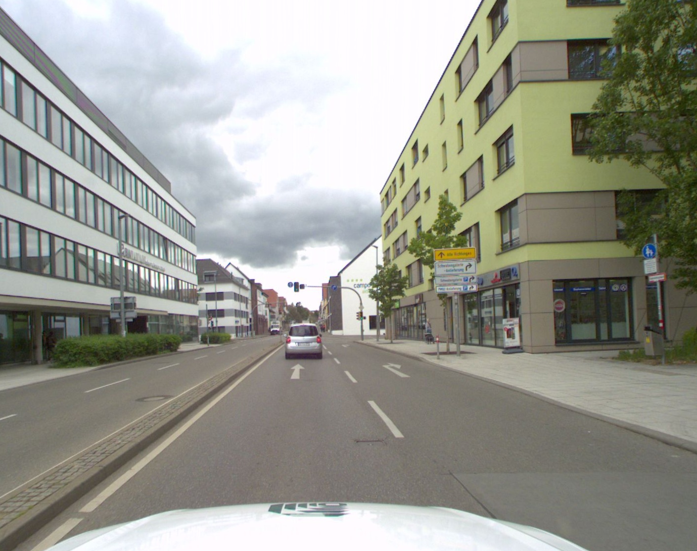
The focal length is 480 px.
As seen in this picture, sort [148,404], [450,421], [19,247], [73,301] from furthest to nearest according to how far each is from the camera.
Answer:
[73,301] > [19,247] > [148,404] > [450,421]

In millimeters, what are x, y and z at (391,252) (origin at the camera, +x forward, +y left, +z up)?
(49672, -4011, 2120)

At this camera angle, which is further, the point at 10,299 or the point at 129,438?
the point at 10,299

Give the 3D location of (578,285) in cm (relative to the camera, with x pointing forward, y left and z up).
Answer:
(2227, -992, -57)

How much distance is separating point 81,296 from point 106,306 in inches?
72.7

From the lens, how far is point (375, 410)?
8.47 m

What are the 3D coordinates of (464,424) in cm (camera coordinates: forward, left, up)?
(736, -173, -226)

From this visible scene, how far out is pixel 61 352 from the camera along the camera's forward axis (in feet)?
67.8

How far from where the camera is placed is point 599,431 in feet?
22.8

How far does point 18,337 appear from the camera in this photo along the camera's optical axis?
24.6 metres

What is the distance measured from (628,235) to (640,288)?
2586 mm

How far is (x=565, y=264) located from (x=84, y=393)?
17.2 m

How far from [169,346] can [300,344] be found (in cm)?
1761

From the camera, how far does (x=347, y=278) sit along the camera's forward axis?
79006 millimetres

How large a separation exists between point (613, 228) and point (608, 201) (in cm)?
104

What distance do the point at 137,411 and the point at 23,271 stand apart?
18.3 metres

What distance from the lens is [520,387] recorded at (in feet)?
36.2

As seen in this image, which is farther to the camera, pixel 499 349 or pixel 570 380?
pixel 499 349

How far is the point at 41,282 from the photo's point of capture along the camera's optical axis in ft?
76.5

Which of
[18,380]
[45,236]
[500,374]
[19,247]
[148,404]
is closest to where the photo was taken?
[148,404]

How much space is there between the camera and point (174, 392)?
10.6m

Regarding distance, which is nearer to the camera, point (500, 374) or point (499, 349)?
point (500, 374)

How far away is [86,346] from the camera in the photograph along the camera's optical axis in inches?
814
